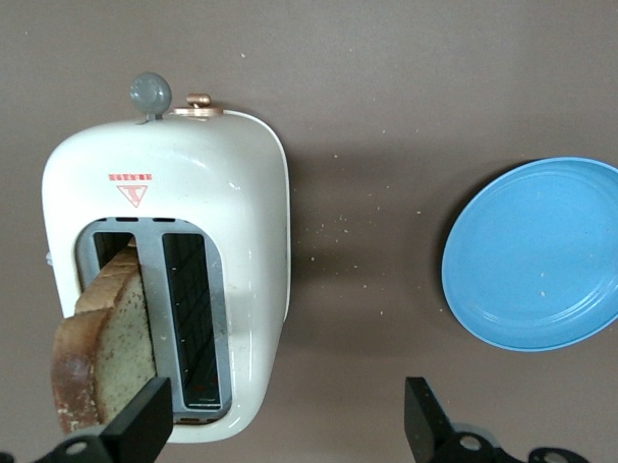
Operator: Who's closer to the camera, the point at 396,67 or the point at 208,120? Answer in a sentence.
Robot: Of the point at 396,67 and the point at 208,120, the lower depth value goes to the point at 208,120.
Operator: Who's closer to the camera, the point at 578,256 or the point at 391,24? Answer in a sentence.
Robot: Of the point at 578,256 and the point at 391,24, the lower depth value goes to the point at 391,24.
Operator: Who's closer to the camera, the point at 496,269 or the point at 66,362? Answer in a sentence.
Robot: Of the point at 496,269 and the point at 66,362, the lower depth value goes to the point at 66,362.
